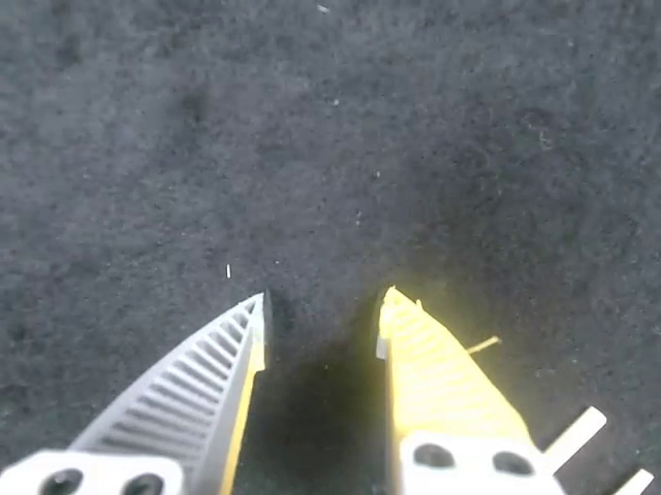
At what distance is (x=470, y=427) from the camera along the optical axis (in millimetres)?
79

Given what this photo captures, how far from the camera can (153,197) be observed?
4.49 inches

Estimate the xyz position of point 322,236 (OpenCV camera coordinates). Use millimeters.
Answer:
(1, -1, 121)

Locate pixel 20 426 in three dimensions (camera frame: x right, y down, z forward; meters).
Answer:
(-0.079, 0.049, 0.124)

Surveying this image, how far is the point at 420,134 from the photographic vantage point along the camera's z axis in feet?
0.39

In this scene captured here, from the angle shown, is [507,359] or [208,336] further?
[507,359]

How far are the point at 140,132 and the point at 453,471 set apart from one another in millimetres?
95

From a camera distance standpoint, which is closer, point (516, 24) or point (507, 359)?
point (516, 24)

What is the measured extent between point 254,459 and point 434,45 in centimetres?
12.0

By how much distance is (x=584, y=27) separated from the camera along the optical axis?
4.60 inches

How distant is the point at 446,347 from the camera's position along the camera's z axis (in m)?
0.10

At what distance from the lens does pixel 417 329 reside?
0.11 metres

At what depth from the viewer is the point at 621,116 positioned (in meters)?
0.12

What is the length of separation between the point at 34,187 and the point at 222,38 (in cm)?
5.6

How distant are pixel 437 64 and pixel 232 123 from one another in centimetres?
5.2

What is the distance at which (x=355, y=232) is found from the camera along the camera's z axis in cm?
12.2

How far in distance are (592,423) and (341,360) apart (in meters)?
0.08

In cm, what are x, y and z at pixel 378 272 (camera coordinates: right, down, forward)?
(1.6, 0.9, 12.5)

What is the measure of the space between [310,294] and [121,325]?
0.05 m

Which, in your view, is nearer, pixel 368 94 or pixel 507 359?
pixel 368 94

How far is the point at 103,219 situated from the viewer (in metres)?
0.11
